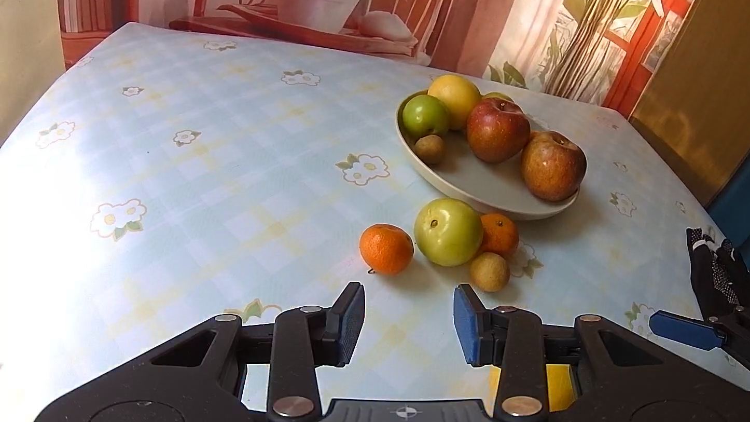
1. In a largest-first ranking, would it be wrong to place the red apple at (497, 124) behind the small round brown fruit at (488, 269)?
yes
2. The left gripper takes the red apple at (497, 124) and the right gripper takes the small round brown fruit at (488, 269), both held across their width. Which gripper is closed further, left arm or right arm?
right arm
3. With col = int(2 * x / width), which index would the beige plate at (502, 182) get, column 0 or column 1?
column 1
